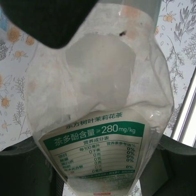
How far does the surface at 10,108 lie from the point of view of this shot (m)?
0.33 m

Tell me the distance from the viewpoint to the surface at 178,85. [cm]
30 cm

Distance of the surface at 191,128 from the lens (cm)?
30 cm

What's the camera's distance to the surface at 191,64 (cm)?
30 cm

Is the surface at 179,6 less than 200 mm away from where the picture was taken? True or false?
false

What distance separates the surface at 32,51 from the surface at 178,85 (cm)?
30 cm

